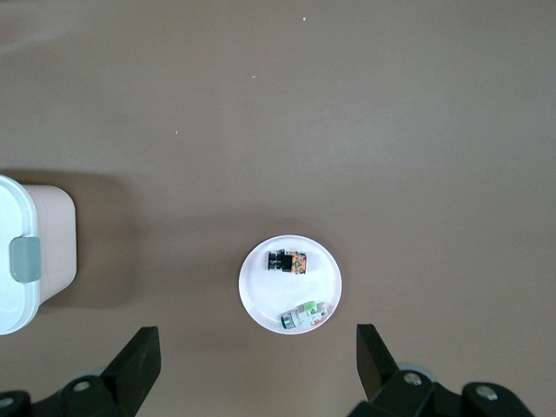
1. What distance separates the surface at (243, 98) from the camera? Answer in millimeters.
586
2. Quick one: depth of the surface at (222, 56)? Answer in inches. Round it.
23
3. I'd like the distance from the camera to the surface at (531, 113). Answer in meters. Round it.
0.57
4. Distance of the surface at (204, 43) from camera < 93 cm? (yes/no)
Yes.
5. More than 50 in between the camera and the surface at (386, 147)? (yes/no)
No.
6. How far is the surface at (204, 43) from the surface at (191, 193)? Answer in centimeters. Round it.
26
